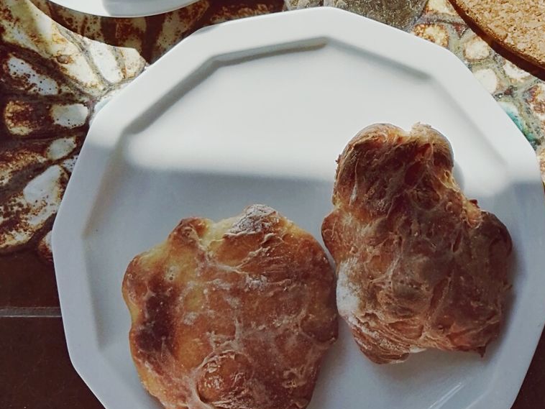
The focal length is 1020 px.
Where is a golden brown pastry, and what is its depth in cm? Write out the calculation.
Pixel: (412, 248)
Edges: (374, 125), (447, 349)
Apparent size = √((447 − 374)² + (349 − 125)²) = 236 px
Physical size ≈ 9.2 cm
Depth = focal length × physical size ÷ apparent size = 1020 × 9.2 ÷ 236 = 39.8 cm
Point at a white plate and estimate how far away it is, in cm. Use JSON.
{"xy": [285, 162], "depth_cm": 43.0}
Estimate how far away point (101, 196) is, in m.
0.423
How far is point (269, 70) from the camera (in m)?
0.428
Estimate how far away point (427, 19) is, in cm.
44.9
